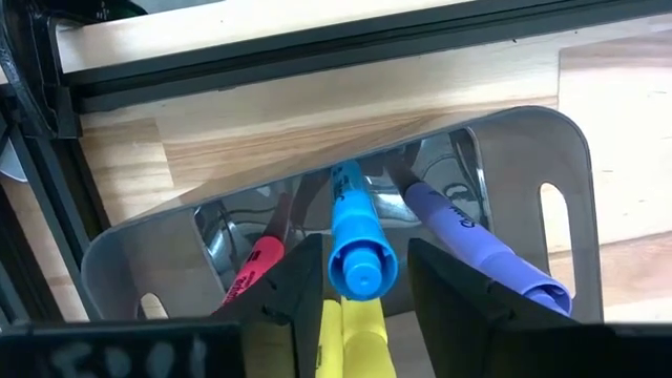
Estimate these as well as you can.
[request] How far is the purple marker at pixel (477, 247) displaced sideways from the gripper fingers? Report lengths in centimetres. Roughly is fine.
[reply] Right: 4 centimetres.
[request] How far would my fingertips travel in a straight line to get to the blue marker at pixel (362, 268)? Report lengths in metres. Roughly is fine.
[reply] 0.03 metres.
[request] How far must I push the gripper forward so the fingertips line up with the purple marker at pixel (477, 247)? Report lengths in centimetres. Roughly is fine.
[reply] 1 centimetre.
